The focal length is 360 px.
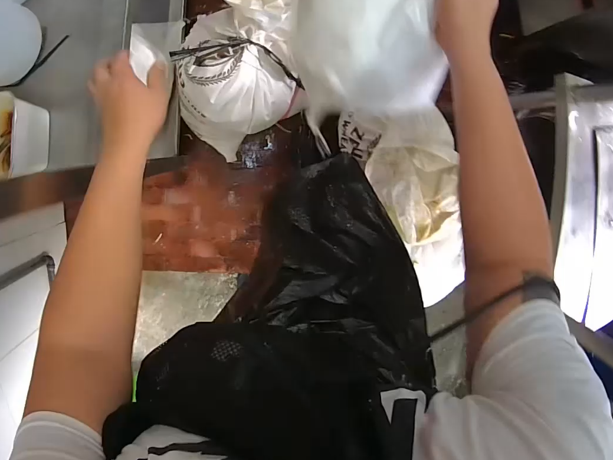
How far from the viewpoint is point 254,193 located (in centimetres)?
117.8

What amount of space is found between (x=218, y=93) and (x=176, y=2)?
0.405 m

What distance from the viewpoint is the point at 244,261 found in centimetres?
121.0

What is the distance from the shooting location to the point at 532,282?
28.7 cm

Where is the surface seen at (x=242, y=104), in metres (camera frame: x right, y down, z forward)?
(-0.140, -0.284, 0.783)

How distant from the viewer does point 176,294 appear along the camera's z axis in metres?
1.326

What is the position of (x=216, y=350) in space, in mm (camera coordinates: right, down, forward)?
(-70, 100, 280)

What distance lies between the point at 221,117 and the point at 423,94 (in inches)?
20.18

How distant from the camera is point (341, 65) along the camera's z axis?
35.6cm

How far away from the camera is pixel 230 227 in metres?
1.182

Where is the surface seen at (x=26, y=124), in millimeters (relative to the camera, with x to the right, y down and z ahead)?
(-407, -152, 400)

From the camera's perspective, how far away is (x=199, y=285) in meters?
1.324

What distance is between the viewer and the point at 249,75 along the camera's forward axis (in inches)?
29.23

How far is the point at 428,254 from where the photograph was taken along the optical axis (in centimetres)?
90.0
